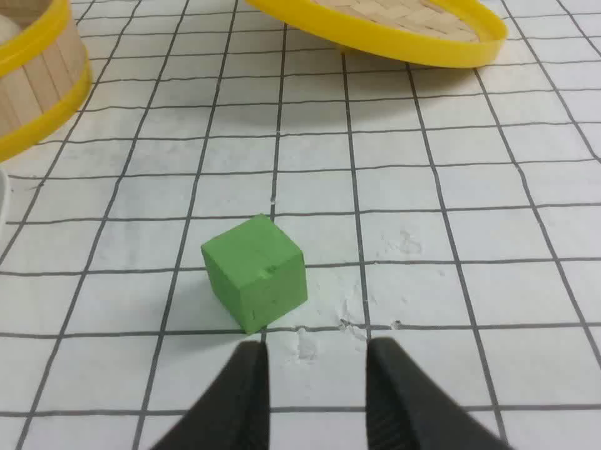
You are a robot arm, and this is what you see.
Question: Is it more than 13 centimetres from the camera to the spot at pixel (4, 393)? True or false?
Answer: true

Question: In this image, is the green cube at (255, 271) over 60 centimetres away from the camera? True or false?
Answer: false

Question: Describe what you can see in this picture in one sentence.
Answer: A green cube sits on a white tiled surface in front of two dark gripper fingers, with round yellow-rimmed, wood-coloured items partly visible at the top and left.

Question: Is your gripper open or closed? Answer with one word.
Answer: Open

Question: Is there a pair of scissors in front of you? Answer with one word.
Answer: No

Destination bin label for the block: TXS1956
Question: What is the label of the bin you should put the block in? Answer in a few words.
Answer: TXS1956

